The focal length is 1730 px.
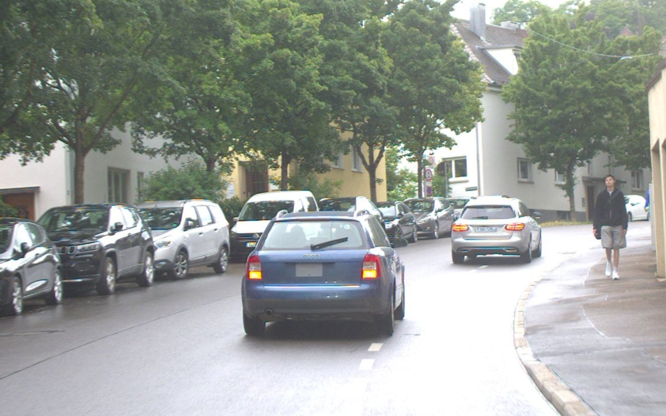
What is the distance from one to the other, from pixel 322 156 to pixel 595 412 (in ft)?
144

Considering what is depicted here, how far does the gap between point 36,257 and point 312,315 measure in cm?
826

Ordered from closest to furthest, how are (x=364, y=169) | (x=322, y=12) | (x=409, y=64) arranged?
(x=322, y=12) → (x=409, y=64) → (x=364, y=169)

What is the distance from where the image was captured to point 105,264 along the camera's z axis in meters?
30.0

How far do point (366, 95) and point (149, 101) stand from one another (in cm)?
1191

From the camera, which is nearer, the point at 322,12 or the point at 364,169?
the point at 322,12

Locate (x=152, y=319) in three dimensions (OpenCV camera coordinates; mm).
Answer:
(-2428, 1479, 23167)

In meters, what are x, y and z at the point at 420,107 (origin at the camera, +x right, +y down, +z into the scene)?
(3.35, -3.80, 66.36)

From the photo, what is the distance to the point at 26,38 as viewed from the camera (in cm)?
2924

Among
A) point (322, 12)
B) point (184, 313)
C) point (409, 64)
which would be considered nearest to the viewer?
point (184, 313)

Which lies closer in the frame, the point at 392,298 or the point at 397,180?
the point at 392,298

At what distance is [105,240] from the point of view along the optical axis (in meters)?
30.1

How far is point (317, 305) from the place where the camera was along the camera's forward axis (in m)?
18.6

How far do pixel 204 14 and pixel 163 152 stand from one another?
373 inches

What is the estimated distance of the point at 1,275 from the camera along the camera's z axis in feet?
82.4

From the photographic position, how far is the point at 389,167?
64097mm

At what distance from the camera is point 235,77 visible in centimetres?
4598

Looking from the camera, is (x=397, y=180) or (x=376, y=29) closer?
(x=376, y=29)

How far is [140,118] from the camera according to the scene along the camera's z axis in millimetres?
43047

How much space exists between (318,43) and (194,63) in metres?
6.80

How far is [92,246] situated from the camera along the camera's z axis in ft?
98.5

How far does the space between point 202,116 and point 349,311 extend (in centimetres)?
2766

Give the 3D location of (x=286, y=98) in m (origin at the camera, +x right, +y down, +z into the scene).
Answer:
(-1.26, -2.94, 47.13)
